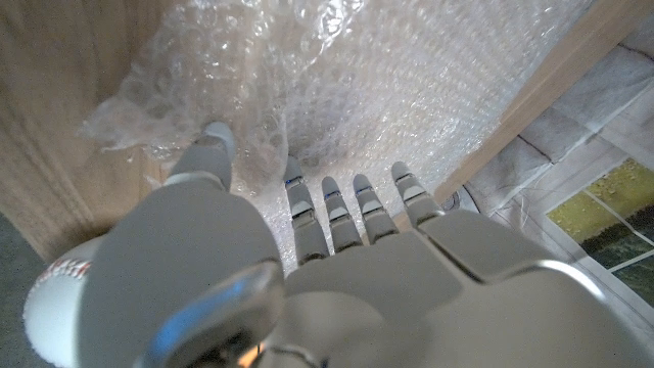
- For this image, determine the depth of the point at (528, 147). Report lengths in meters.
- Depth: 0.508 m.
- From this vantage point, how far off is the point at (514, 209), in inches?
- 21.6 in from the camera.
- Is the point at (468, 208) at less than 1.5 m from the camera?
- Yep.
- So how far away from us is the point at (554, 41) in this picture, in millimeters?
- About 266 mm from the camera.
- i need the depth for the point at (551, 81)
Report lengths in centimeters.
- It's roughly 36.7 cm from the lens.
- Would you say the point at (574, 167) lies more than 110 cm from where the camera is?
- Nope.
